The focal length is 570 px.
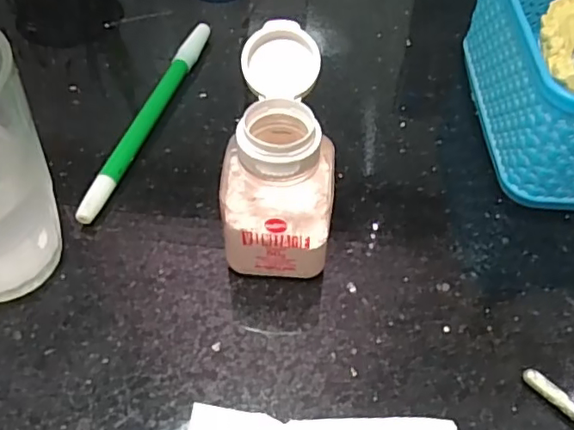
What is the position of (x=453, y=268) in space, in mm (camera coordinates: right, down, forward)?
(70, 23, 241)

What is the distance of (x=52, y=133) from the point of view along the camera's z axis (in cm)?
50.1

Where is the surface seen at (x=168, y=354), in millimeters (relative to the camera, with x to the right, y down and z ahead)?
(-45, 52, 215)

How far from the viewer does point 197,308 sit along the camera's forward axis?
0.227 metres

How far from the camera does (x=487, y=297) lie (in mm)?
233

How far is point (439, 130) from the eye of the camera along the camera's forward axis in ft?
0.956

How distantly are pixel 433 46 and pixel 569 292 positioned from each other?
6.60 inches

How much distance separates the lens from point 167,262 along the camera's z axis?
24.0 centimetres

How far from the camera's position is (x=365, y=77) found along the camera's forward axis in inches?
12.50

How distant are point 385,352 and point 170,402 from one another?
8.1 centimetres

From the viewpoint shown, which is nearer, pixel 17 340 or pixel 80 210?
pixel 17 340

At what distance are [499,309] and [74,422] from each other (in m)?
0.165

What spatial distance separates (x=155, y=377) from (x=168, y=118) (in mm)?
142

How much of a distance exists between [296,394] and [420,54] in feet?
0.700

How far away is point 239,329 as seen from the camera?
22.2 centimetres

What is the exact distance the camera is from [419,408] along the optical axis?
0.204m

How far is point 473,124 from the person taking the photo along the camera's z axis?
29.4 centimetres

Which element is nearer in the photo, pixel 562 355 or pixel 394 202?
pixel 562 355

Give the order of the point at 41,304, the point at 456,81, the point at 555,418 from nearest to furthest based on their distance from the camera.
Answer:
the point at 555,418, the point at 41,304, the point at 456,81

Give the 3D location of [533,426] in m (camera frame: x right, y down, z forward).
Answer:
(0.086, 0.074, 0.200)

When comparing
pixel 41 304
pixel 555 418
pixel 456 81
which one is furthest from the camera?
pixel 456 81

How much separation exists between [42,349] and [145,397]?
0.045 m
